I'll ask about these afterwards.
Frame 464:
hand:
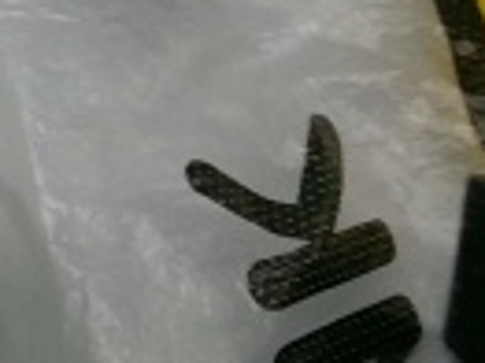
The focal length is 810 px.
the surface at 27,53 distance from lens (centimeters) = 11.4
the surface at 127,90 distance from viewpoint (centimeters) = 11.2
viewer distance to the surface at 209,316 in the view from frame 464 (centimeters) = 9.4
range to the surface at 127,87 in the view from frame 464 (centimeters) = 11.3
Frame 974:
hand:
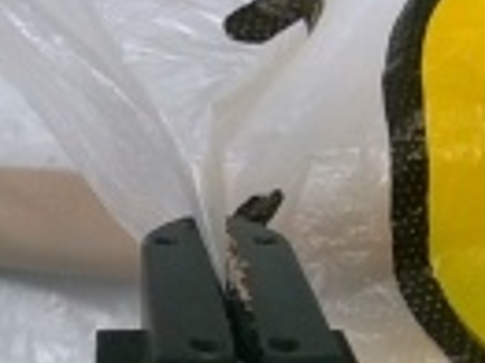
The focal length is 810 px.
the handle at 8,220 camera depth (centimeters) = 17.2
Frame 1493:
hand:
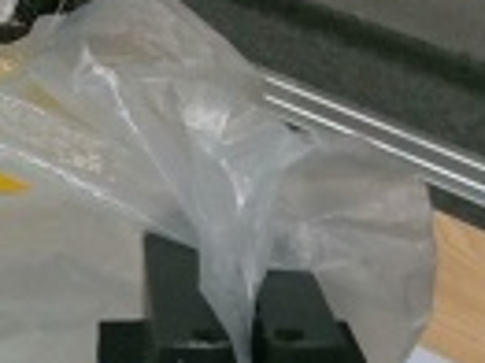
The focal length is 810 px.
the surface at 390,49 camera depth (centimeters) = 144.5
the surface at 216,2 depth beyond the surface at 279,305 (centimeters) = 140.4
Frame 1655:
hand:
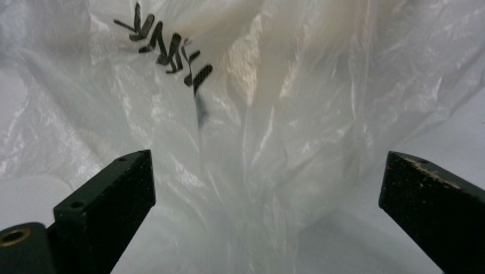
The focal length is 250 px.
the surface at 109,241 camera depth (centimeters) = 6.9
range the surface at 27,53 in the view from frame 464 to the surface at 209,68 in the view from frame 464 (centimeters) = 2.6
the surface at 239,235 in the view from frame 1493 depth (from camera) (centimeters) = 10.6
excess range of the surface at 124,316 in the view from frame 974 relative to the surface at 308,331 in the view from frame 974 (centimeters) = 9.1
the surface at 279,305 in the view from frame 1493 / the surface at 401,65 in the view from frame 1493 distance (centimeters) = 137.5
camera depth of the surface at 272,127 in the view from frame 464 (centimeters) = 11.2
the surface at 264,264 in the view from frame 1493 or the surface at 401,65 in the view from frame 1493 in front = surface at 264,264 in the view from frame 1493
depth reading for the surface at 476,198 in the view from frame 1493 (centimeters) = 124.4
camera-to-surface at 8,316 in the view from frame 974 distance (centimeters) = 17.1
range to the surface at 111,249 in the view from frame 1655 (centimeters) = 6.9
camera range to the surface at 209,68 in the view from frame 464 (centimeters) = 11.7
